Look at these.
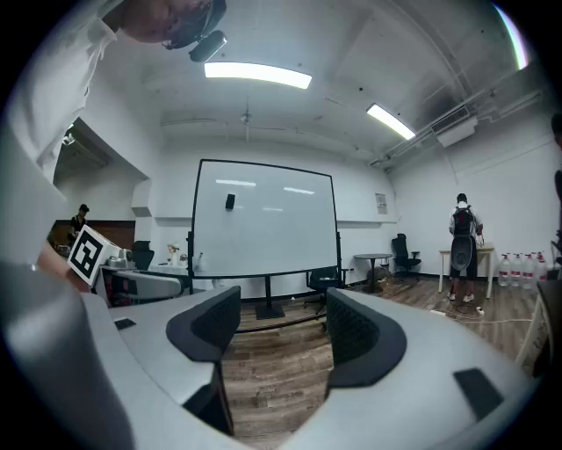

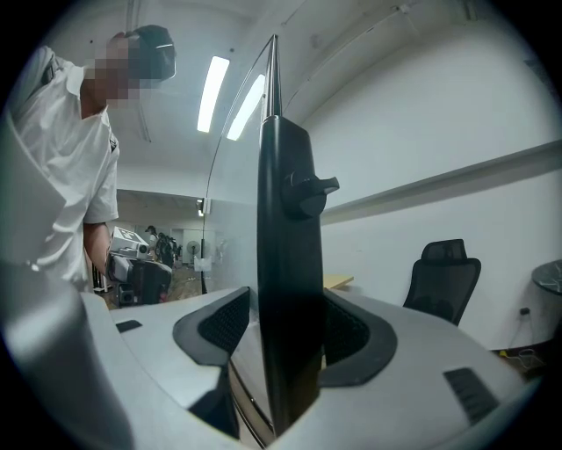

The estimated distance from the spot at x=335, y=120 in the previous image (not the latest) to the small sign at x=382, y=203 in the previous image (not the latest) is 247 cm.
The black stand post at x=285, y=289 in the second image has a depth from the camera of 8 cm.
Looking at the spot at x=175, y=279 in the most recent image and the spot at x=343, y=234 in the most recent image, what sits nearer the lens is the spot at x=343, y=234 in the most recent image.
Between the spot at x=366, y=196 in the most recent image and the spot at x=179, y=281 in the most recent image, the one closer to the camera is the spot at x=366, y=196 in the most recent image.
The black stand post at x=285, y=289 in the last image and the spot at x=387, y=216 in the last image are 138 cm apart.
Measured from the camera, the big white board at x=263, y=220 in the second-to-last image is 105 cm away.
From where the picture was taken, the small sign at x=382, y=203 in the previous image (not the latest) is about 315 cm away.
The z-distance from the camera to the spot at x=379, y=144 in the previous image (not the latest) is 265 cm.
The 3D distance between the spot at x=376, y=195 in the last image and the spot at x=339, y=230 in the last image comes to 59 cm.
